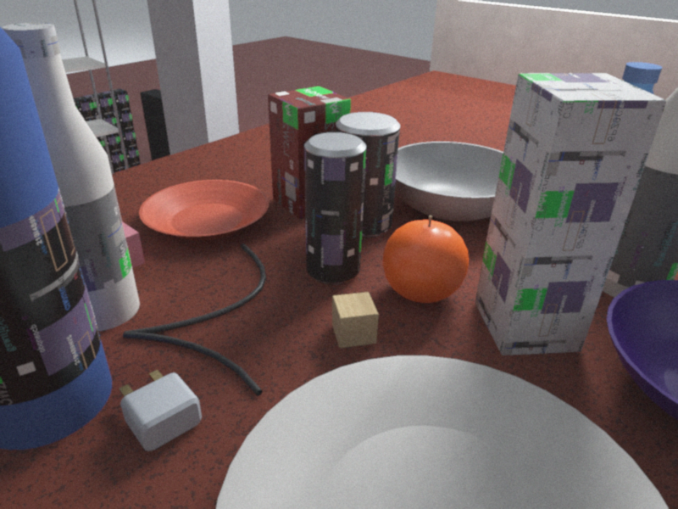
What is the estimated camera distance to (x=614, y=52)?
3.412ft

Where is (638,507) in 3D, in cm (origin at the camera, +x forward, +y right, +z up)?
(29.8, 16.8, -14.2)

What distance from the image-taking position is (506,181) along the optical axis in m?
0.41

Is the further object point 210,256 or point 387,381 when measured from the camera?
point 210,256

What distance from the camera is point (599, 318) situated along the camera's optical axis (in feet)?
1.54

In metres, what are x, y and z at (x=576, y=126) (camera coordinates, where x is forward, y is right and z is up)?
(0.329, 0.147, 0.079)

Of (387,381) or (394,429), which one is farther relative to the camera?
(387,381)

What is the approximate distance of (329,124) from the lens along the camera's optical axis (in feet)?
1.91

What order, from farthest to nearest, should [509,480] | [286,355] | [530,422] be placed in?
1. [286,355]
2. [530,422]
3. [509,480]

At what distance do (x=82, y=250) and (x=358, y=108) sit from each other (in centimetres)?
70.5

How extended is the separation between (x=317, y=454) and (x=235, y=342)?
0.440 feet

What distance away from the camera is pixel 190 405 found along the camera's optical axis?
346mm

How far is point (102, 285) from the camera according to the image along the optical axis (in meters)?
0.42

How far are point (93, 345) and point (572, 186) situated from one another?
0.34 metres

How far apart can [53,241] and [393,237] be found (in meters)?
0.27

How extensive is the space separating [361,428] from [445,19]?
3.671ft

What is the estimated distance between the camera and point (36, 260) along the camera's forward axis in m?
0.29

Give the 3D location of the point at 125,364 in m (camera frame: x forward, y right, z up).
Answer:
(0.409, -0.164, -0.085)

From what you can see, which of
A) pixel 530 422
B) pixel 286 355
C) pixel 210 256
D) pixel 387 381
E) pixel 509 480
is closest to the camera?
pixel 509 480

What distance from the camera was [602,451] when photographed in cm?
32.9

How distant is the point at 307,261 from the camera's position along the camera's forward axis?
0.51 metres

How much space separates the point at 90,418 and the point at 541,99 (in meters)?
0.37
